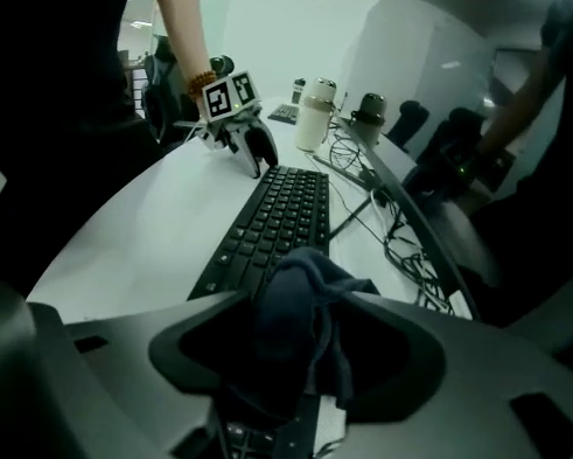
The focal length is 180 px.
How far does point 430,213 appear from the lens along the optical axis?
12.6cm

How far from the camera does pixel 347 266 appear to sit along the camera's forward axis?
0.228 metres

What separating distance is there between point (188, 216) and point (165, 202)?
0.056 metres

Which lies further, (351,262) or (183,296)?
(351,262)

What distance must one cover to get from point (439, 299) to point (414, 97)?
27.2 cm

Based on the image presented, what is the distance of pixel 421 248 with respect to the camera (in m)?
0.266

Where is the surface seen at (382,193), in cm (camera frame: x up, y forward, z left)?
(7.4, 34.1, -20.6)

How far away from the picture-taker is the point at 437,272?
108 millimetres

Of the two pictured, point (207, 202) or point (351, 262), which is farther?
point (207, 202)

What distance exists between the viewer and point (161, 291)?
0.166 m

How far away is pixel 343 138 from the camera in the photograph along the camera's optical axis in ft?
2.315

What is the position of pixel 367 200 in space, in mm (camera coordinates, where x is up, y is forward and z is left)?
(53, 310, -153)

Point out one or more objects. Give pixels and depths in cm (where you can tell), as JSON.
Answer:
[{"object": "white flask", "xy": [318, 110], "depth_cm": 40.7}, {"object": "black keyboard", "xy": [270, 220], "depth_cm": 23.7}, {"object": "dark cloth", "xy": [295, 319]}]

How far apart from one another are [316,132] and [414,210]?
40.8 centimetres

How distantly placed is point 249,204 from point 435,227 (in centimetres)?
23.0

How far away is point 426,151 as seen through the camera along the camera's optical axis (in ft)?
0.444

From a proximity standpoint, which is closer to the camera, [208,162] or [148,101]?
[208,162]

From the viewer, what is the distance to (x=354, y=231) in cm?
27.9
